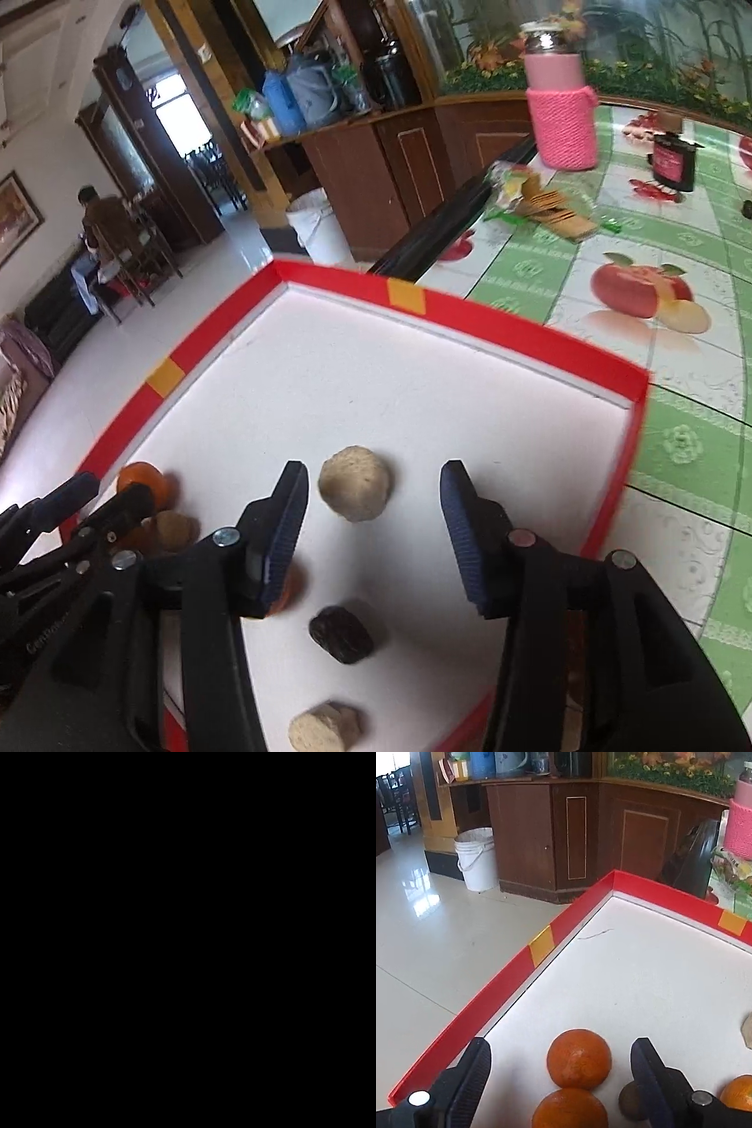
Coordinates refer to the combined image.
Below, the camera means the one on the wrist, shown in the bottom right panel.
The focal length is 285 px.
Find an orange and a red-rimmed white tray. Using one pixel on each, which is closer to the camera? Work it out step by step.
Orange: pixel (579, 1059), depth ≈ 12.7 cm
Red-rimmed white tray: pixel (656, 888), depth ≈ 24.6 cm
Compare the depths: 12.7 < 24.6
Closer: orange
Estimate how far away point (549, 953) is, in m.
0.203
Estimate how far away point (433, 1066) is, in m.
0.132
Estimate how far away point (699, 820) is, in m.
1.072
